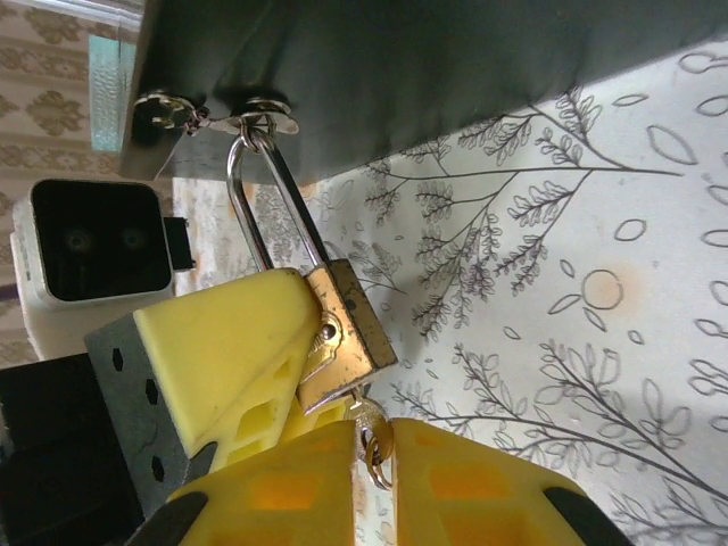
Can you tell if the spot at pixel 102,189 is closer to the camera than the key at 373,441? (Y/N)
N.
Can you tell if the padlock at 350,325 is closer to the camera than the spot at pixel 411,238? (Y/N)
Y.
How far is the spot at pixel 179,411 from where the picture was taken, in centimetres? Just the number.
8.9
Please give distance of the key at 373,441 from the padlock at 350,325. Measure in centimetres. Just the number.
2.3
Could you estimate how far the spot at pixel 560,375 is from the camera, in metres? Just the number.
0.105
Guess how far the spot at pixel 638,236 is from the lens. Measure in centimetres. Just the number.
8.8
